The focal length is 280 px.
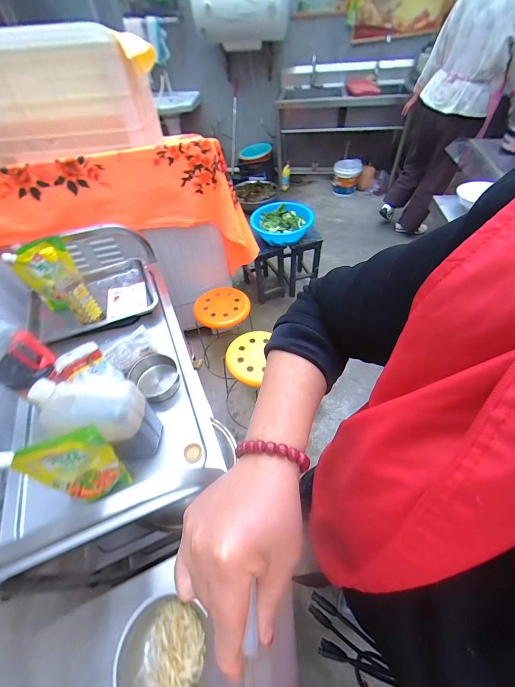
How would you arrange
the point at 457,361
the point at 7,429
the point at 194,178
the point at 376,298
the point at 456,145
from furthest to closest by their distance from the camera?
the point at 456,145, the point at 194,178, the point at 7,429, the point at 376,298, the point at 457,361

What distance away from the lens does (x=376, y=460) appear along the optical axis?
216 mm

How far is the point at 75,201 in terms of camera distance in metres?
0.972

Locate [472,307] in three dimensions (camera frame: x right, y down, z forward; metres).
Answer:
(0.116, -0.019, 0.149)

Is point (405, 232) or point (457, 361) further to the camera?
point (405, 232)

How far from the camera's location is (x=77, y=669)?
0.484m

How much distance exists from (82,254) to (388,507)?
1.311 metres

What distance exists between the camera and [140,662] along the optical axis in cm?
48.8

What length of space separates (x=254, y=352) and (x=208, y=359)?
0.515 meters

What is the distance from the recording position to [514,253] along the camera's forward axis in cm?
13.6

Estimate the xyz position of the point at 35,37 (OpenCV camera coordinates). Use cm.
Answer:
(-67.6, -93.3, 83.9)

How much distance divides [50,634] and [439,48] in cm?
263.5

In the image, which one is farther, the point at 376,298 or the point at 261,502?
the point at 376,298

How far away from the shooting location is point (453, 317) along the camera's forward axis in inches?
6.15

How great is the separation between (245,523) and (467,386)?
160mm

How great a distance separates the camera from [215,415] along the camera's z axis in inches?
54.64

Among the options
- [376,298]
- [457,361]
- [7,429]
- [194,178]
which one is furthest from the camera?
[194,178]

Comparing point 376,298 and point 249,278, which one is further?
point 249,278

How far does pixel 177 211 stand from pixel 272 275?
1022mm

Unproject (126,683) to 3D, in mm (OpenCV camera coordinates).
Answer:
(-218, 564, 457)

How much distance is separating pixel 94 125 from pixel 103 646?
1.488m

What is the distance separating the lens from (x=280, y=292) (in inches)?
73.77

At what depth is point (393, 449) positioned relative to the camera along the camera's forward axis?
0.659ft
